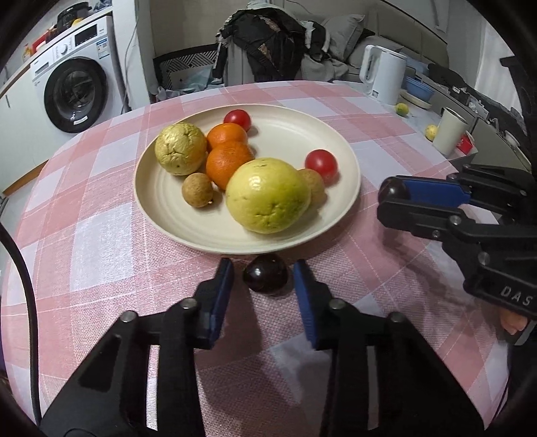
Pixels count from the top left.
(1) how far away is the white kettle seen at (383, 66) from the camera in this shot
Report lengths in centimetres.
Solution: 50.6
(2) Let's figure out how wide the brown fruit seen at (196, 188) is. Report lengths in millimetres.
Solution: 23
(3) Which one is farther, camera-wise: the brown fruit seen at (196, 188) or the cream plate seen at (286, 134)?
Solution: cream plate
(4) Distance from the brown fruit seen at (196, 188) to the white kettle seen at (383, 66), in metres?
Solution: 0.778
